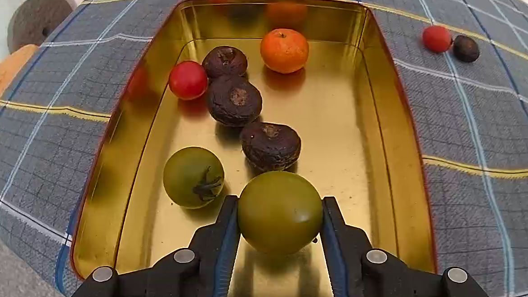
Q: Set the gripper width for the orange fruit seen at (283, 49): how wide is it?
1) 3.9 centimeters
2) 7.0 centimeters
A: 1
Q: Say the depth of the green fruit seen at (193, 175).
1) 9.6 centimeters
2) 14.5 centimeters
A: 2
